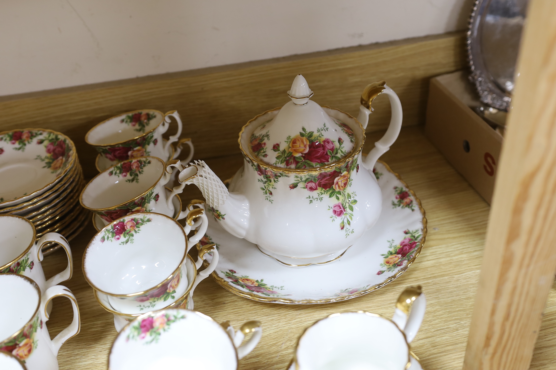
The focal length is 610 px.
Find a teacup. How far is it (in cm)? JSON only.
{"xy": [139, 262], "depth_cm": 63.4}
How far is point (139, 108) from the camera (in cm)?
79.0
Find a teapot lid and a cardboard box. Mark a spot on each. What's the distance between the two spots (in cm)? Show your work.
Teapot lid: at (301, 134), depth ≈ 60.6 cm
Cardboard box: at (462, 131), depth ≈ 75.5 cm
Difference in the image plane ≈ 20.5 cm
Depth difference = 75.5 − 60.6 = 14.9 cm
Total distance = √(difference in the image plane² + depth difference²) = √(20.5² + 14.9²) = 25.3 cm
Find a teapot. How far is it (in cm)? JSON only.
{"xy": [302, 179], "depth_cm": 60.3}
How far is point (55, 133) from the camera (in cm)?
75.7
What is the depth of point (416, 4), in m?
0.789
